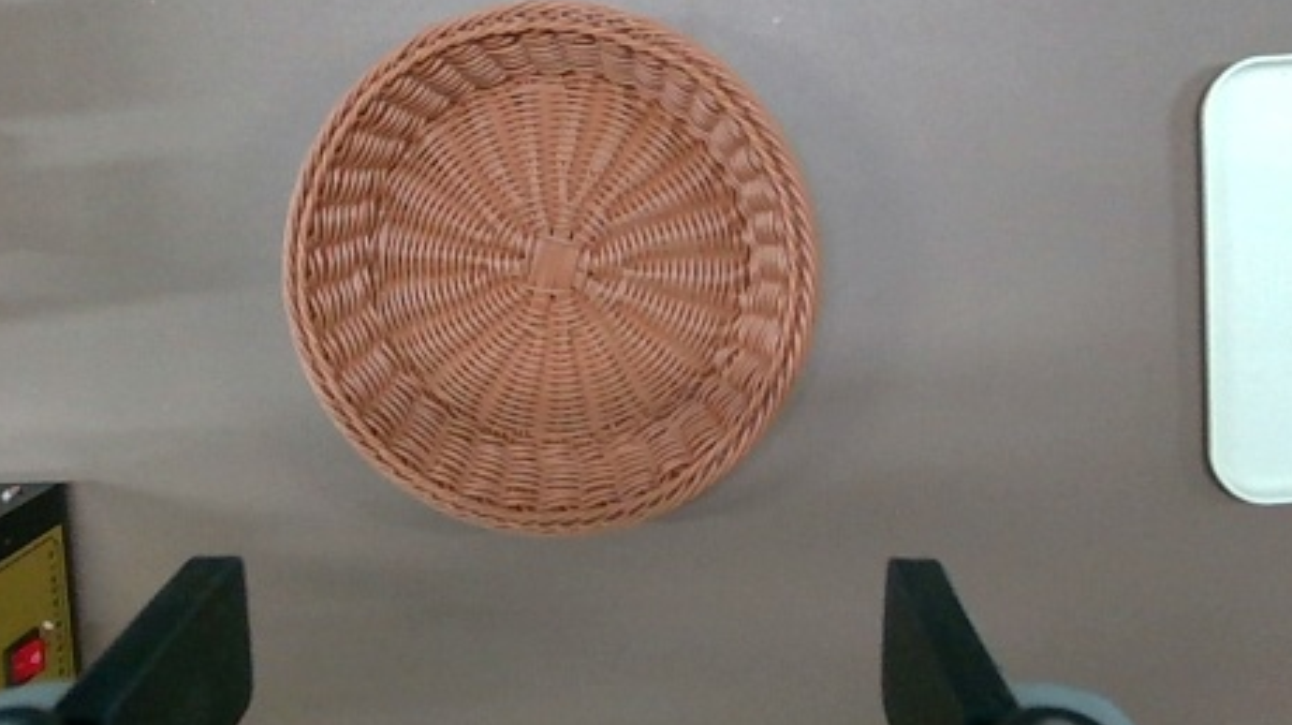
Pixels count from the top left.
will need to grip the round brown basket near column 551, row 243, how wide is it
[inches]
About 11.5 in
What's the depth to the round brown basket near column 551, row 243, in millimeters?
About 637 mm
